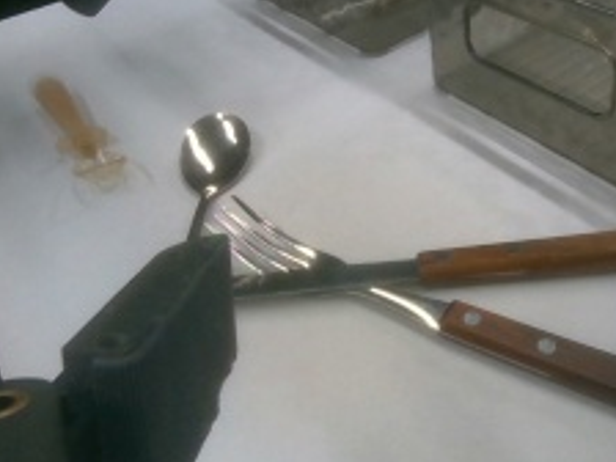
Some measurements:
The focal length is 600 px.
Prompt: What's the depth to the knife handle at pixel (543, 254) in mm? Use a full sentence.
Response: Relative to the camera, the knife handle at pixel (543, 254) sits at a depth of 214 mm.

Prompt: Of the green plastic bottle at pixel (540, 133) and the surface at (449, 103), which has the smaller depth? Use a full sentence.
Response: I don't see any green plastic bottle in this image.

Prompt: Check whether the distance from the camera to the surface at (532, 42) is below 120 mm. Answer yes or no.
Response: no

